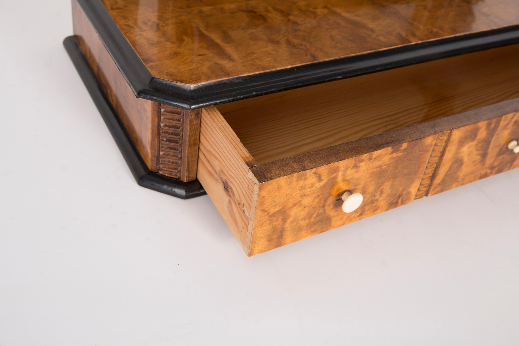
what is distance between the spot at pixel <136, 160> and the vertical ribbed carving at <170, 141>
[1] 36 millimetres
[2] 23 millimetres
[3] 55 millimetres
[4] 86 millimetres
3
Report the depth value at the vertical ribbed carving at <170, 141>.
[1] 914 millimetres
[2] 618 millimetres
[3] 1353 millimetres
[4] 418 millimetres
2
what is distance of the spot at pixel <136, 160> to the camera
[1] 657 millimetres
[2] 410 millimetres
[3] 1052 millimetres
1
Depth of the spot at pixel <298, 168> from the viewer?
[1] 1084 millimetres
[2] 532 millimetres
2
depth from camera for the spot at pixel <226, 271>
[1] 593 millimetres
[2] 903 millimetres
1
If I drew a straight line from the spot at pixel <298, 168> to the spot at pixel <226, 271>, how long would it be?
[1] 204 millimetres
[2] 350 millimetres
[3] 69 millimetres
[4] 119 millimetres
4
